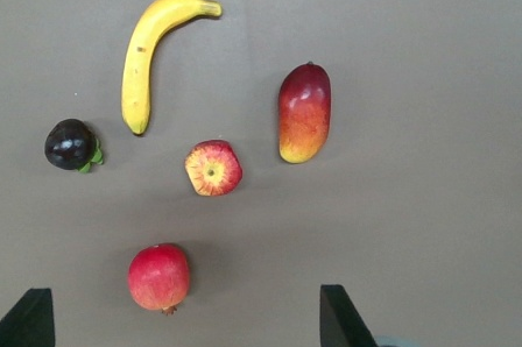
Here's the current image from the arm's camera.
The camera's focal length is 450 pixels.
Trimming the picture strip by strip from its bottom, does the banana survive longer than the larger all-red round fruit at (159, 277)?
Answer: Yes.
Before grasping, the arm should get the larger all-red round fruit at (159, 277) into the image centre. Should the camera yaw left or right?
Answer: Left.
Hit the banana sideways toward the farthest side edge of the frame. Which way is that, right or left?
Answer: Right.
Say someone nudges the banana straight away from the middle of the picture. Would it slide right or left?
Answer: Left.
